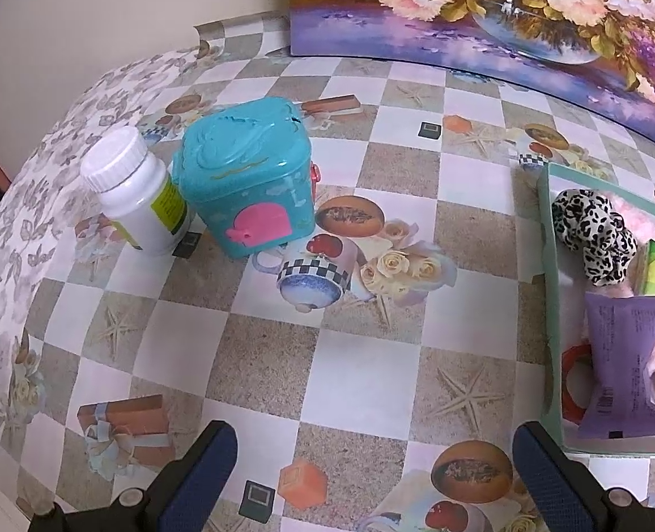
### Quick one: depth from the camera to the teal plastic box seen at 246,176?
186 mm

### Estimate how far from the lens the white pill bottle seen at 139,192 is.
216 mm

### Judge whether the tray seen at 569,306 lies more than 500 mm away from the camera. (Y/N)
N

